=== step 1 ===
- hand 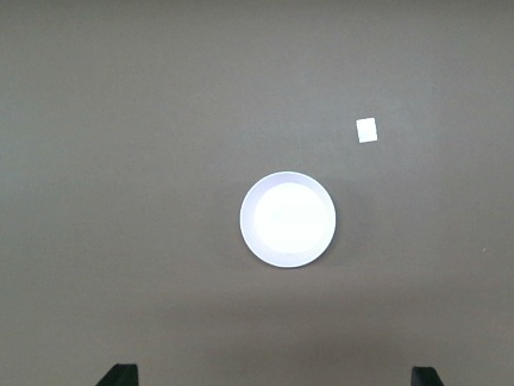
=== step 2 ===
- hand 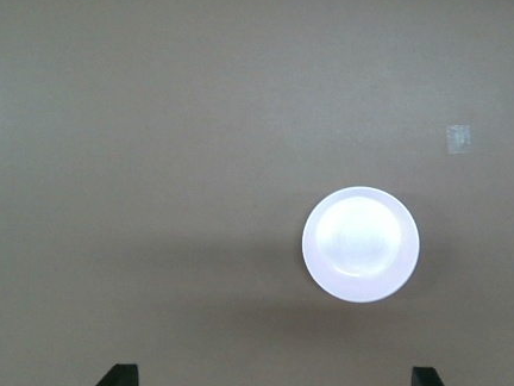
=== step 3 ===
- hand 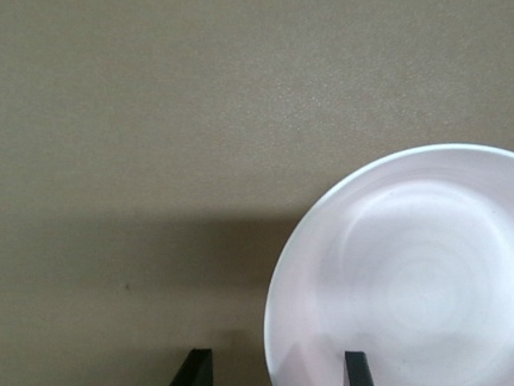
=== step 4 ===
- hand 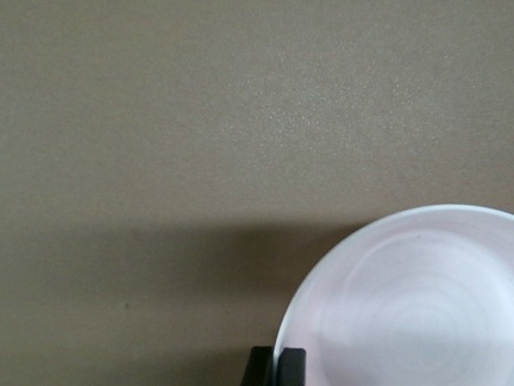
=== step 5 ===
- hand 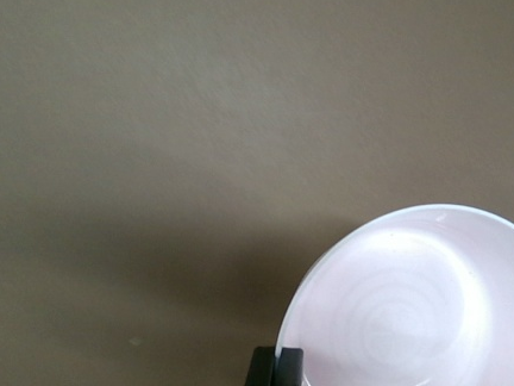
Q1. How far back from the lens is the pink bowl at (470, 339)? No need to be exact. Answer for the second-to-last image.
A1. 18 cm

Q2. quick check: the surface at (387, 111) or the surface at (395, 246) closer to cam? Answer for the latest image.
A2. the surface at (395, 246)

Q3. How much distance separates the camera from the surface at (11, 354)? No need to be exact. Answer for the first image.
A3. 66 cm

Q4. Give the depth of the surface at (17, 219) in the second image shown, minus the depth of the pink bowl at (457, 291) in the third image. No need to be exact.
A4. 39 cm

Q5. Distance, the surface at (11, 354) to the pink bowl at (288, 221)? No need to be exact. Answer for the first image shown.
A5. 42 cm

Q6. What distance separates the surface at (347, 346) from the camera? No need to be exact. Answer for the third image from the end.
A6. 18 cm

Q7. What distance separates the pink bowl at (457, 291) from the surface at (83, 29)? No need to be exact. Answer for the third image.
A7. 18 cm

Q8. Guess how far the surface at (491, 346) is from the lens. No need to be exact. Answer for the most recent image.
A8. 18 cm

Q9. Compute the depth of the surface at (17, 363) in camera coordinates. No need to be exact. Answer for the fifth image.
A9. 27 cm

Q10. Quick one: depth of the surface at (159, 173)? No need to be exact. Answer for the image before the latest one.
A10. 20 cm

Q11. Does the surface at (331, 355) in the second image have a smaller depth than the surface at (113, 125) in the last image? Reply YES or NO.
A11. NO

